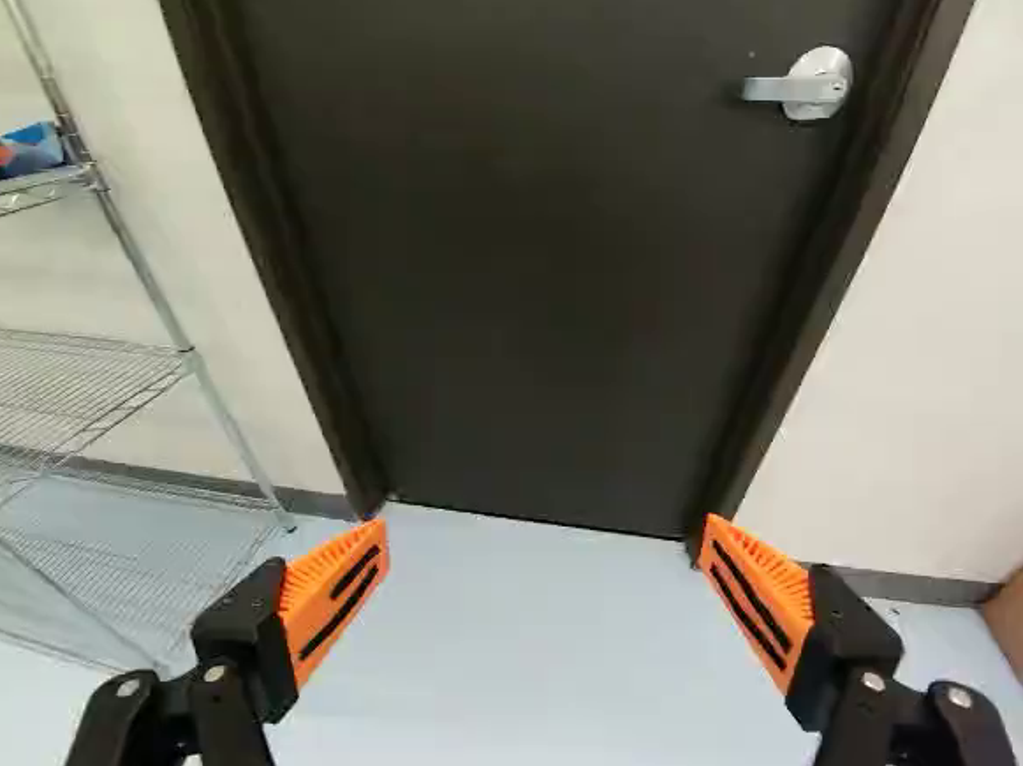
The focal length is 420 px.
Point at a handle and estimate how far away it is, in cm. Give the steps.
Position in the image: (803, 85)
Endpoints: (790, 66), (814, 121)
Span in pixels = √((814 − 790)² + (121 − 66)²) = 60 px
Physical span ≈ 7.5 cm
Distance = focal length × physical span ÷ span in pixels = 420 × 7.5 ÷ 60 = 52.5 cm
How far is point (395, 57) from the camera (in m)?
0.589
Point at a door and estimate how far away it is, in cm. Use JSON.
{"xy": [522, 256], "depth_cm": 73.3}
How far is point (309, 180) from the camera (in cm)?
70.4
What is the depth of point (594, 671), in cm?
87.4
